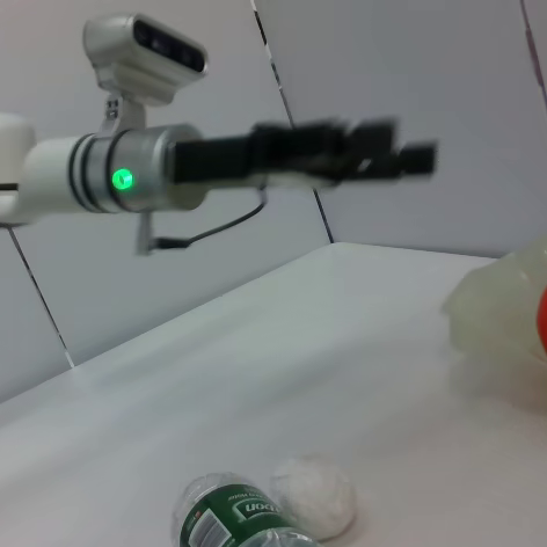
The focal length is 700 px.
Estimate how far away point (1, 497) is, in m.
0.617
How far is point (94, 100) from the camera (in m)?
0.869
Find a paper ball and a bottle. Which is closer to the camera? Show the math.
Paper ball: pixel (314, 496), depth ≈ 41.6 cm
Bottle: pixel (249, 526), depth ≈ 35.0 cm
Depths: 35.0 < 41.6
Closer to the camera: bottle
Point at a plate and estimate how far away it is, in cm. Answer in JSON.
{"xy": [498, 314], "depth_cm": 52.3}
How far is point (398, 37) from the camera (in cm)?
71.7
